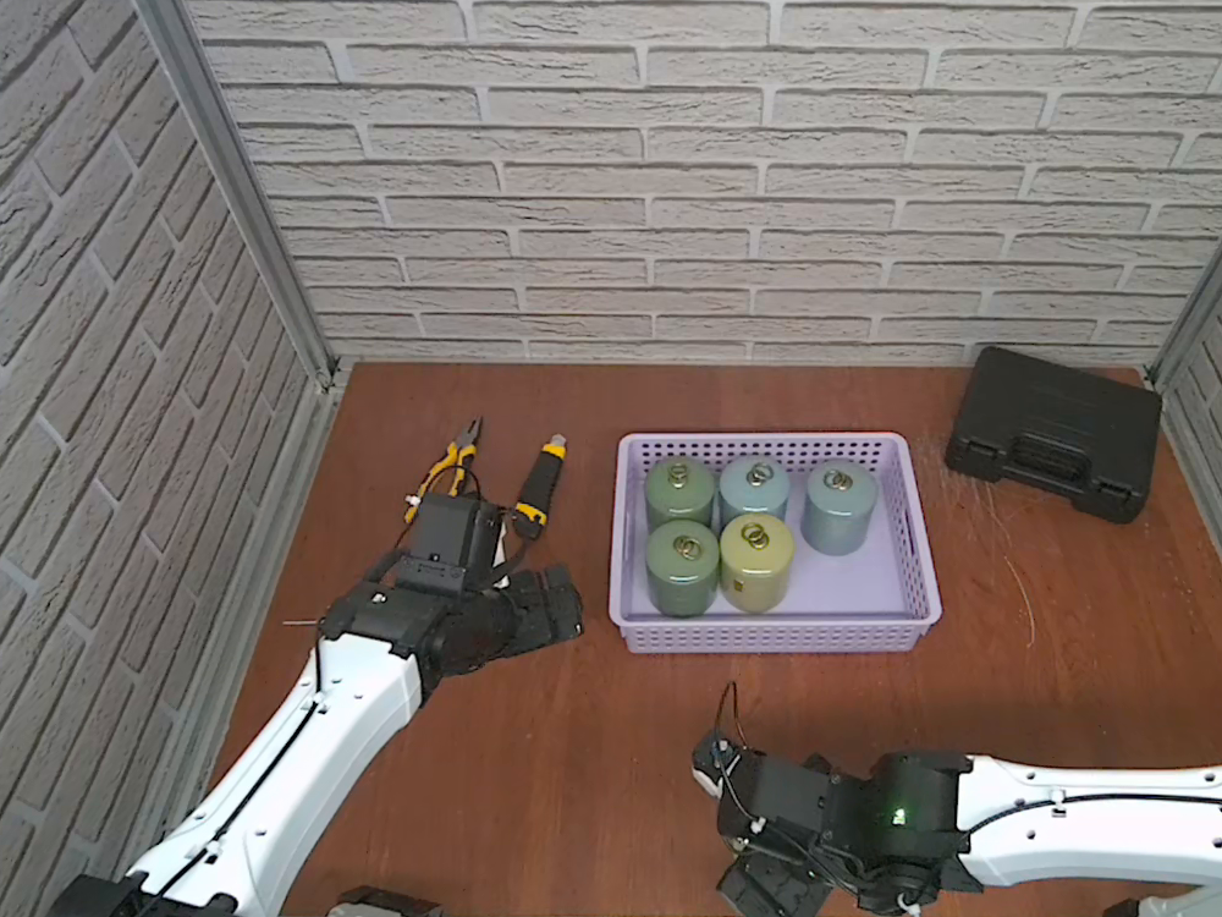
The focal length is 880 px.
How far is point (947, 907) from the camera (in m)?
0.81
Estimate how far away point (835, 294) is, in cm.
117.8
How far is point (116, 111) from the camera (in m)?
0.83
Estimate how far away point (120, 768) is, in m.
0.85
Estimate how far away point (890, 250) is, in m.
1.12
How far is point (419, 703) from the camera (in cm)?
57.4
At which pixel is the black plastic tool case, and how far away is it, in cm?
(1091, 437), 108.6 cm
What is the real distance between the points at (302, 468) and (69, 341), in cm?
40.7
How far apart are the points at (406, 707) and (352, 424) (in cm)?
69.8
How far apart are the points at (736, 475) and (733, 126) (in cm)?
39.1
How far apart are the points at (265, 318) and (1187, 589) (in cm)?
116.3
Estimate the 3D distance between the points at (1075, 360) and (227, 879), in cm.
117.1
